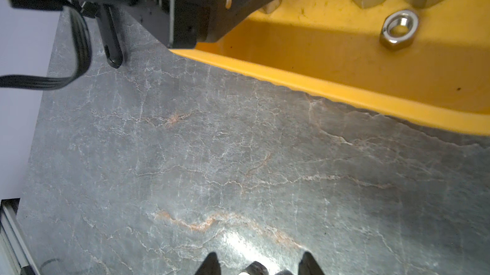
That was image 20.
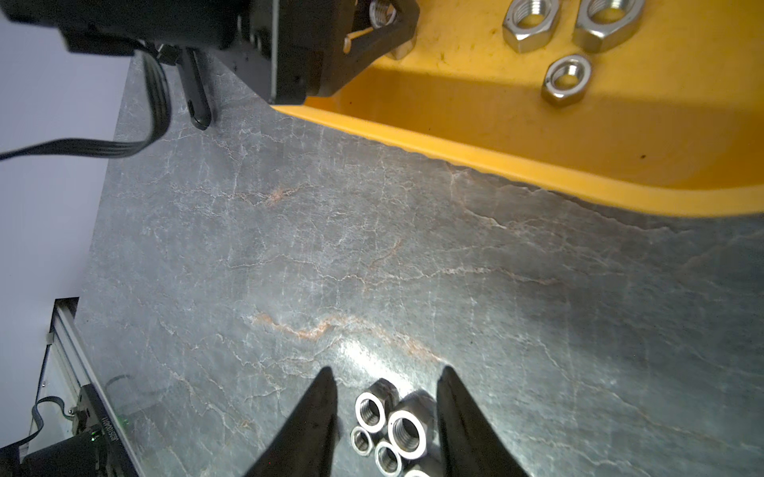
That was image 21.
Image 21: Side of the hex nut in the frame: right.
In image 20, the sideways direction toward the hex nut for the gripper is right.
